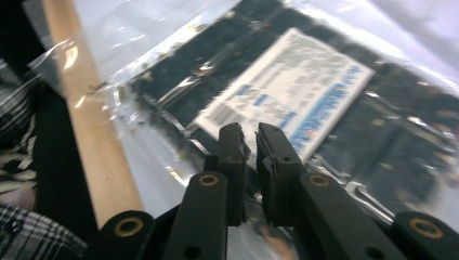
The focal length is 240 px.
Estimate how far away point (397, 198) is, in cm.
11.3
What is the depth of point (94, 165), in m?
0.146
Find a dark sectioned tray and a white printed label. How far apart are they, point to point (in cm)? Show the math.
Dark sectioned tray: at (390, 124), depth ≈ 14.6 cm
White printed label: at (287, 98), depth ≈ 15.6 cm
Gap in the image plane ≈ 6.4 cm
Depth gap = 15.6 − 14.6 = 1.0 cm
Total distance = √(gap in the image plane² + depth gap²) = √(6.4² + 1.0²) = 6.5 cm
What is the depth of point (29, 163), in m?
0.191
